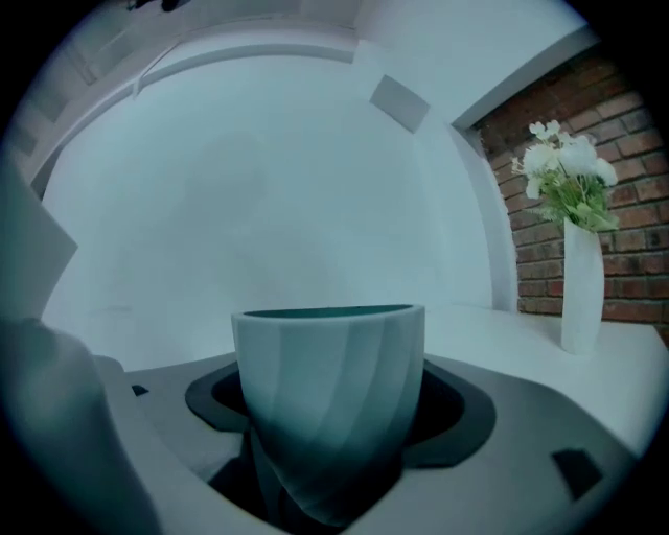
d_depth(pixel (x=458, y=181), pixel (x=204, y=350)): 93 millimetres
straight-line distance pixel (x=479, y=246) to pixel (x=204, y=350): 738 millimetres
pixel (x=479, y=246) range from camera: 345 millimetres
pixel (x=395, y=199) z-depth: 426 millimetres
